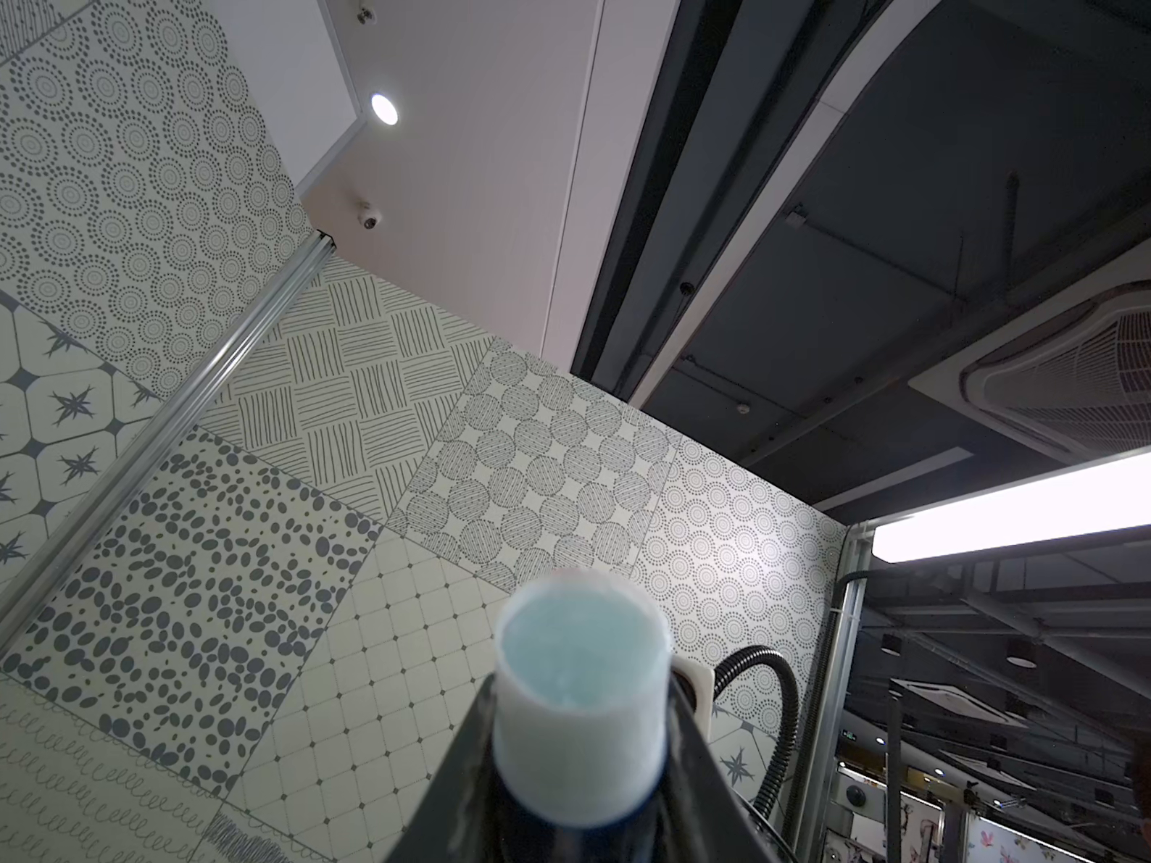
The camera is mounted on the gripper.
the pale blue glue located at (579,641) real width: 1.7 cm
